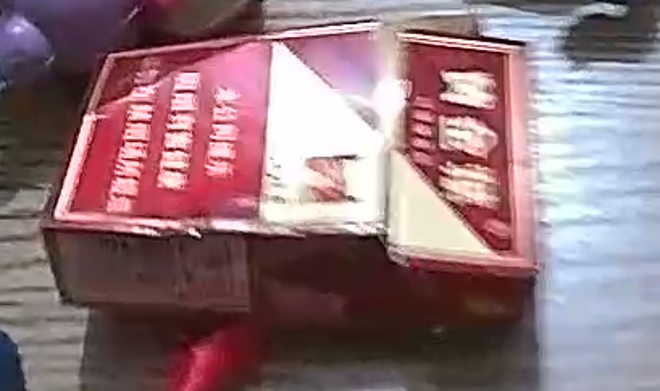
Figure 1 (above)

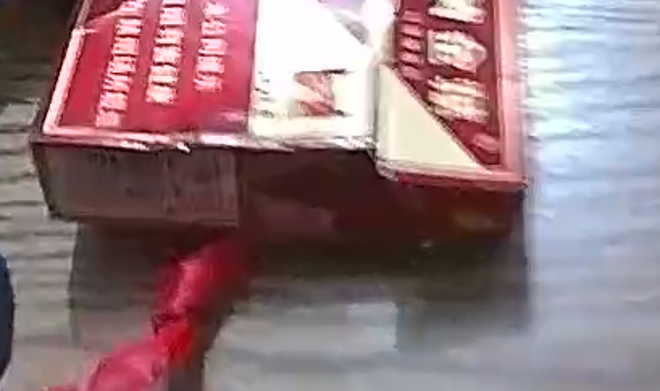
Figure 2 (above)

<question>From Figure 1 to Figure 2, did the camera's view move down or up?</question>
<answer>down</answer>
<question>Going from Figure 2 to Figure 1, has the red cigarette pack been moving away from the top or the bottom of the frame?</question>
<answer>the top</answer>
